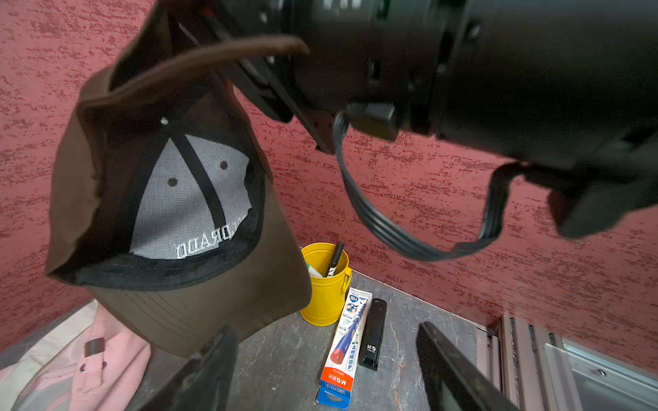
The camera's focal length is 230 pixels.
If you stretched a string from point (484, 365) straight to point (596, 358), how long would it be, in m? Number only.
0.19
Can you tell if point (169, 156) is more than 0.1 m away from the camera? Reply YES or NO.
YES.
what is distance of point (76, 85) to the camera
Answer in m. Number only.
0.40
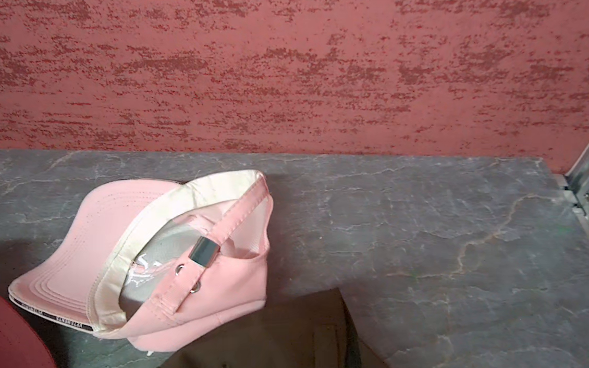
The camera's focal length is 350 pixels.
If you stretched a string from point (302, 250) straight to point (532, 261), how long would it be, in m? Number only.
0.24
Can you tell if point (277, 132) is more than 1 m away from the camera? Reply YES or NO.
NO.
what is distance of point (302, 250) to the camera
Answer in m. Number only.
0.39
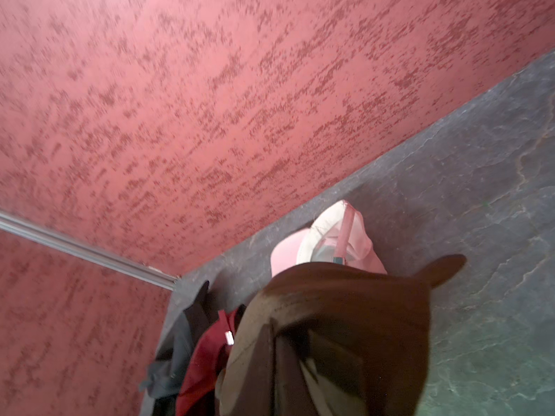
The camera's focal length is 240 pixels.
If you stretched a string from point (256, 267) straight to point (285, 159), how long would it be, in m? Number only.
0.27
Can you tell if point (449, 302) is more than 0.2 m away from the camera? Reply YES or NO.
YES.
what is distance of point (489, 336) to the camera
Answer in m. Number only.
0.27
